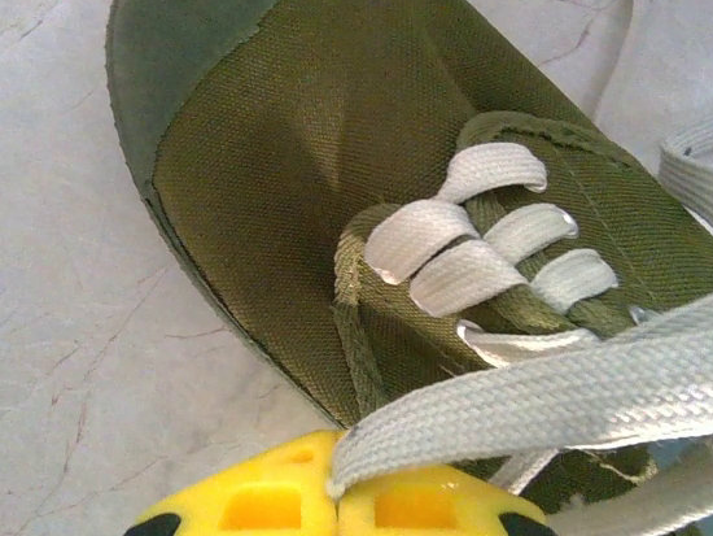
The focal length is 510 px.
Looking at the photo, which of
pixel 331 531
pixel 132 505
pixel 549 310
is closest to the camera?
pixel 331 531

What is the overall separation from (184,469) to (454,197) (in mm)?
102

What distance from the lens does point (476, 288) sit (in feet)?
0.297

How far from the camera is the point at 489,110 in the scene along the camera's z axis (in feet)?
0.375

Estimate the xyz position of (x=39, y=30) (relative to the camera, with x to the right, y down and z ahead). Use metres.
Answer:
(-0.096, -0.072, 0.149)

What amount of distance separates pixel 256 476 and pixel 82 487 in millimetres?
89

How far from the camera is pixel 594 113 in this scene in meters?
0.167

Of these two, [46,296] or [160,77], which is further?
[46,296]

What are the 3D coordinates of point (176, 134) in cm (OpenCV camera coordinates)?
(-4.1, -3.1, 11.5)

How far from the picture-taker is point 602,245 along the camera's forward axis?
105 mm

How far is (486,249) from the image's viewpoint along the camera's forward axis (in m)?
0.092

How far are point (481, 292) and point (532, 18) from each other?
0.123 metres

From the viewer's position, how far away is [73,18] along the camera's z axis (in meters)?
0.150

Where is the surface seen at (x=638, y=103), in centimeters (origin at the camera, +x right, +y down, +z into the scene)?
(9.3, -5.4, 17.0)

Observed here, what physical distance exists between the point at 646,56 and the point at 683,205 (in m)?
0.079

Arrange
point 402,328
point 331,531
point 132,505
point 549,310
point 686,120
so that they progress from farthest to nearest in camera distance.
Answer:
point 686,120
point 132,505
point 402,328
point 549,310
point 331,531

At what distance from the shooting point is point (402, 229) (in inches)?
3.77

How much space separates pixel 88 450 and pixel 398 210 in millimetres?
108

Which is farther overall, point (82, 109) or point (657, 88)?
point (657, 88)

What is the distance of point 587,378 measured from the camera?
0.192ft

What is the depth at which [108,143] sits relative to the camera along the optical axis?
147mm

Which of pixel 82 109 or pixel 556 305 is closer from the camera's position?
pixel 556 305

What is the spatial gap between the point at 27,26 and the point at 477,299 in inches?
6.11
